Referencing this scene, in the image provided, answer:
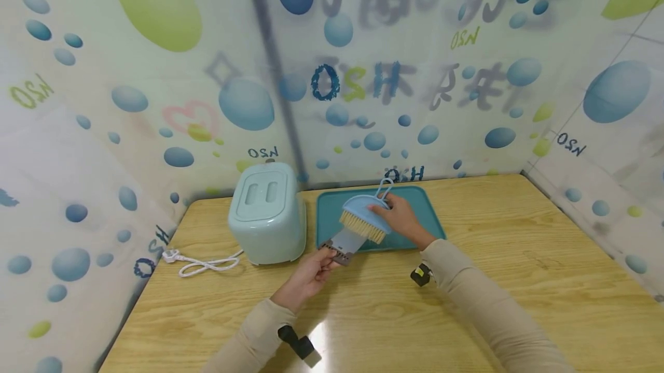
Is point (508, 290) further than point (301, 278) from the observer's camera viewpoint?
Yes

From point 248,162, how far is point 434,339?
0.600 metres

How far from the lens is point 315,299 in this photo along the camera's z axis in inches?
19.36

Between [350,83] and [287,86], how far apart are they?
139 mm

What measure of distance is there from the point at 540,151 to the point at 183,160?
0.960 metres

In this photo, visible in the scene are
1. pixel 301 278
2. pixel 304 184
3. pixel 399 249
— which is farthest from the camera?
pixel 304 184

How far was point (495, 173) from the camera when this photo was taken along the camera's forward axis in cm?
74.1

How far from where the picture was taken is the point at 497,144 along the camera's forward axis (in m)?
0.648

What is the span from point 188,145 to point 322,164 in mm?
348

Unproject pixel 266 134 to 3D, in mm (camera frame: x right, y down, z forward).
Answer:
(-173, -142, 605)

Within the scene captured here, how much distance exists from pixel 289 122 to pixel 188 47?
238 mm

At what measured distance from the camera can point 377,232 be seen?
1.741 feet

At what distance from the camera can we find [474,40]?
0.515 metres

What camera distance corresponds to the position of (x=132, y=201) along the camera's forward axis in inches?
21.00

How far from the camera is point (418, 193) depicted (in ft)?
2.220

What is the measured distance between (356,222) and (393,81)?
359 mm

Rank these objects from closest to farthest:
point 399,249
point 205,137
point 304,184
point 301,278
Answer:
1. point 301,278
2. point 399,249
3. point 205,137
4. point 304,184

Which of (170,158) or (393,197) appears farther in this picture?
(170,158)

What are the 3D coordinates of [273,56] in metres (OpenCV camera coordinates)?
(-0.123, -0.279, 0.478)

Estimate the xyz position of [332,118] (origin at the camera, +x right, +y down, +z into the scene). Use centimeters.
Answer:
(-1.0, -18.5, 61.0)

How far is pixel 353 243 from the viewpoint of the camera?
0.510 metres

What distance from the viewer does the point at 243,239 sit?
47.9 cm

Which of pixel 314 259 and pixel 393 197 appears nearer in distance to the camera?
pixel 314 259
